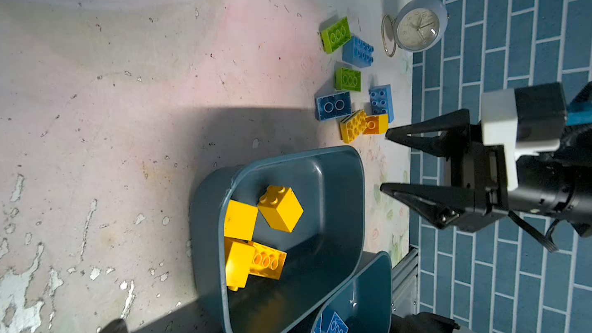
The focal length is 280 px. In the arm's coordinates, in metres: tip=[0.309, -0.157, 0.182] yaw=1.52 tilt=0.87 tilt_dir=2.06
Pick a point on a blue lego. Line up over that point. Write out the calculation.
Blue lego: at (333, 106)
Spot straight below the gripper: (100, 228)
Gap right in the image: about 0.300 m
Gap up in the image: about 0.112 m
Image right, in the arm's axes = (cos(yaw), sin(yaw)) = (cos(1.52), sin(1.52)) = (0.051, 0.999)
Image up, in the arm's axes = (-sin(yaw), cos(yaw)) = (-0.999, 0.051)
Move = gap right * image right + gap up * image up = 0.300 * (0.051, 0.999) + 0.112 * (-0.999, 0.051) = (-0.097, 0.305) m
Goal = tip + move = (0.309, -0.157) + (-0.097, 0.305) = (0.212, 0.148) m
Distance to move = sqrt((-0.097)^2 + 0.305^2) = 0.320 m
Lined up before moving (within 0.02 m)? 0.320 >= 0.02, so no
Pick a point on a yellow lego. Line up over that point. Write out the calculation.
Yellow lego: at (281, 208)
Spot straight below the gripper: (100, 228)
Gap right in the image: about 0.168 m
Gap up in the image: about -0.007 m (measured in the arm's xy plane; from this camera angle, the point appears above the landing spot)
Image right, in the arm's axes = (cos(yaw), sin(yaw)) = (cos(1.52), sin(1.52)) = (0.051, 0.999)
Image up, in the arm's axes = (-sin(yaw), cos(yaw)) = (-0.999, 0.051)
Move = gap right * image right + gap up * image up = 0.168 * (0.051, 0.999) + (-0.007) * (-0.999, 0.051) = (0.016, 0.167) m
Goal = tip + move = (0.309, -0.157) + (0.016, 0.167) = (0.325, 0.010) m
Distance to move = sqrt(0.016^2 + 0.167^2) = 0.168 m
Lined up before moving (within 0.02 m)? 0.168 >= 0.02, so no
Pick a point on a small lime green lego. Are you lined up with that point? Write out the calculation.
Small lime green lego: at (336, 36)
Spot straight below the gripper: (100, 228)
Gap right in the image: about 0.310 m
Gap up in the image: about 0.210 m
Image right, in the arm's axes = (cos(yaw), sin(yaw)) = (cos(1.52), sin(1.52)) = (0.051, 0.999)
Image up, in the arm's axes = (-sin(yaw), cos(yaw)) = (-0.999, 0.051)
Move = gap right * image right + gap up * image up = 0.310 * (0.051, 0.999) + 0.210 * (-0.999, 0.051) = (-0.194, 0.320) m
Goal = tip + move = (0.309, -0.157) + (-0.194, 0.320) = (0.115, 0.163) m
Distance to move = sqrt((-0.194)^2 + 0.320^2) = 0.374 m
Lined up (within 0.02 m)? 0.374 >= 0.02, so no
